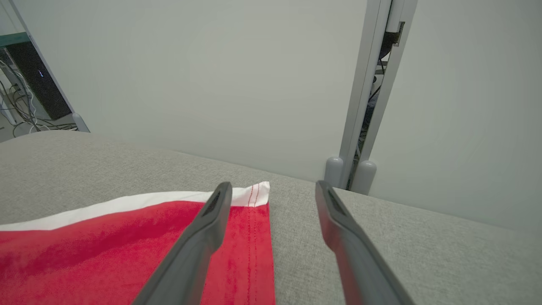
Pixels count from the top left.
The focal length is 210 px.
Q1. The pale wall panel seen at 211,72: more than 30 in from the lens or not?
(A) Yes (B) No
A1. B

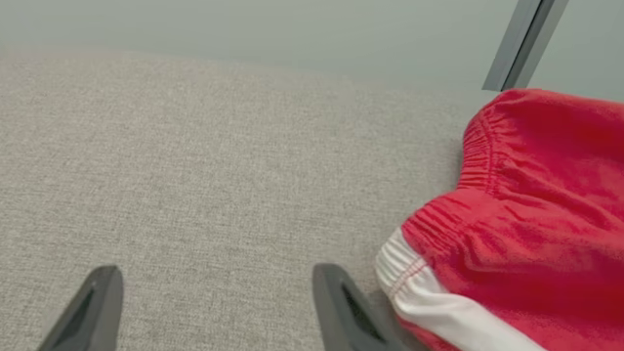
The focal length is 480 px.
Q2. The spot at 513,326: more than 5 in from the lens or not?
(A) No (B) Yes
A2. B

